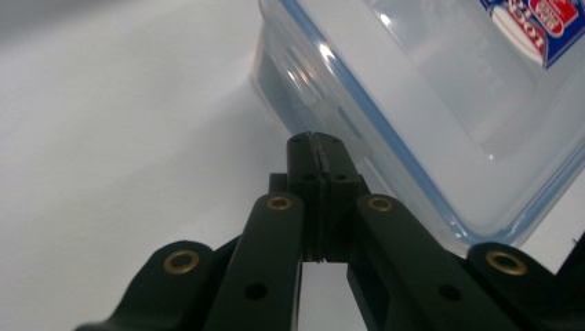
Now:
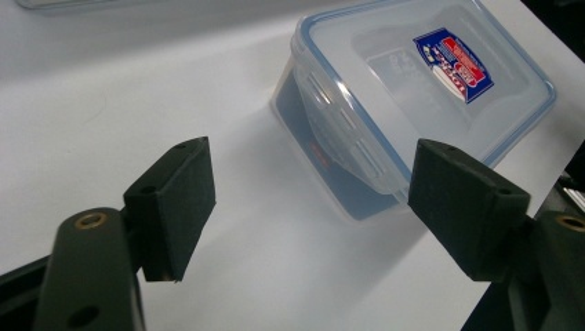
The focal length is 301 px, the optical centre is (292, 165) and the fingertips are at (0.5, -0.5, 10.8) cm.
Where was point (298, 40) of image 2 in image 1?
out of view
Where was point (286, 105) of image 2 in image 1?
[268, 82]
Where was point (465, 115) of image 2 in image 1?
[542, 85]
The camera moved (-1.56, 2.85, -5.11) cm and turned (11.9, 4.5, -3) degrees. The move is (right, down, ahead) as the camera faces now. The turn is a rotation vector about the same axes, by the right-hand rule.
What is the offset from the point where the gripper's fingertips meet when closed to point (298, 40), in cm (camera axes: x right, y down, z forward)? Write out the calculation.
In image 1: out of view, so can't triangulate
Estimated depth ≈ 14.7 cm
Right of the camera = (x - centre x) * depth / focal length = (298 - 292) * 14.7 / 301 = 0.3 cm
Down from the camera = (y - centre y) * depth / focal length = (40 - 165) * 14.7 / 301 = -6.1 cm
Offset = (right, down, depth) - fingertips = (0.3, -6.1, 14.7) - (0.5, -0.5, 10.8) = (-0.2, -5.6, 3.9) cm
Would the fingertips close on that exact spot? no
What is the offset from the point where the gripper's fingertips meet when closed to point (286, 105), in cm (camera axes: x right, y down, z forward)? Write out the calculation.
In image 1: (268, 82)
Lens distortion: small
Corrected for the turn = (268, 82) rotated by (-11.9, -4.5, 3) degrees = (248, 144)
Disparity in y = 144 - 105 = 39 px
Pixels from centre = 144 - 165 = -21 px
Depth = (focal length * move down - pixels from centre * move ahead) / disparity = (301 * 2.85 - (-21) * (-5.11)) / 39 = (857.85 - 107.31) / 39 = 750.54 / 39 = 19.2 cm
Right of the camera = (x - centre x) * depth / focal length = (286 - 292) * 19.2 / 301 = -0.4 cm
Down from the camera = (y - centre y) * depth / focal length = (105 - 165) * 19.2 / 301 = -3.8 cm
Offset = (right, down, depth) - fingertips = (-0.4, -3.8, 19.2) - (0.5, -0.5, 10.8) = (-0.9, -3.3, 8.4) cm
Would the fingertips close on that exact spot? no
